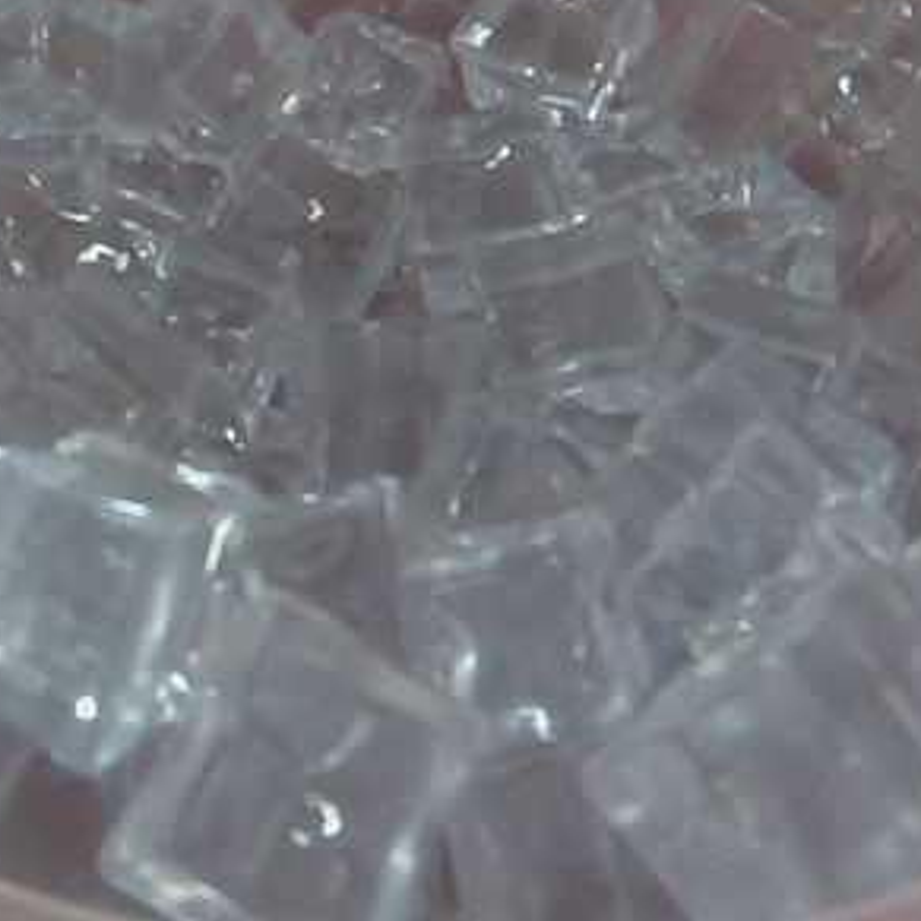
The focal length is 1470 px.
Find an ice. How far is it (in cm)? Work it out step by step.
Pixel: (349, 795)
Opposite edges: (174, 730), (423, 855)
Size in pixels = √((423 − 174)² + (855 − 730)²) = 279 px
Actual size ≈ 2.3 cm
Distance = focal length × actual size / size in pixels = 1470 × 2.3 / 279 = 12.1 cm
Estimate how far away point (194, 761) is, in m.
0.12
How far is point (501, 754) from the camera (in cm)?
12.5
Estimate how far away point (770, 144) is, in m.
0.21
